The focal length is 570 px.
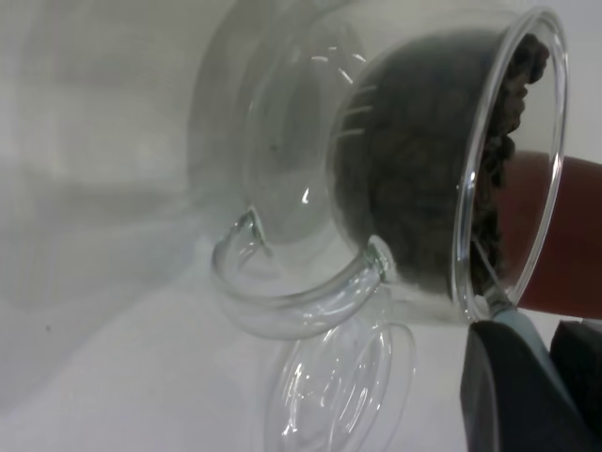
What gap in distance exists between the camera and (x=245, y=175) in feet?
0.61

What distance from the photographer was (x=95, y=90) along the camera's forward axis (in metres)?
0.14

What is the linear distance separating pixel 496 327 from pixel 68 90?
4.28 inches

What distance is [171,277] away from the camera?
0.17m

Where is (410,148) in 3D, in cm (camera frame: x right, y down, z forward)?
(2.4, -2.0, 13.3)

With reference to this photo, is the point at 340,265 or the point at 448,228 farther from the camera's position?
the point at 340,265

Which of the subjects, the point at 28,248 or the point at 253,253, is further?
the point at 253,253

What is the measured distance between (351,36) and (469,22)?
0.373ft

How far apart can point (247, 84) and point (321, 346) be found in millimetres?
122

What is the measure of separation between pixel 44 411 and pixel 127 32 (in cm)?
9.8

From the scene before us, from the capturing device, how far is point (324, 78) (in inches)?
7.97

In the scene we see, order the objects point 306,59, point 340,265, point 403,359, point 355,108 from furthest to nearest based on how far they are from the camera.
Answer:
point 403,359 → point 340,265 → point 306,59 → point 355,108

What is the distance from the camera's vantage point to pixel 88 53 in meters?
0.14

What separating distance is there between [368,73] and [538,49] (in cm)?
4.3

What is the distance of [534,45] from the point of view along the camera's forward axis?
0.479 feet

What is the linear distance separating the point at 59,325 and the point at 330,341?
13.4cm

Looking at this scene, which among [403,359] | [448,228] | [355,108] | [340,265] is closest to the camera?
[448,228]

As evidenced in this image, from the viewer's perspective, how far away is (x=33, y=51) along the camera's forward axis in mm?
126

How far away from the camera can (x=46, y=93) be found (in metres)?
0.13

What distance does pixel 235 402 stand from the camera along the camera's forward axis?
0.695ft

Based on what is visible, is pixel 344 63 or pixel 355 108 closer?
pixel 355 108

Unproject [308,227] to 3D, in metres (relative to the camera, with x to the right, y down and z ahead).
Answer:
(0.001, -0.002, 0.218)

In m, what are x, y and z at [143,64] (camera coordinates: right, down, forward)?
(-0.042, -0.043, 0.148)
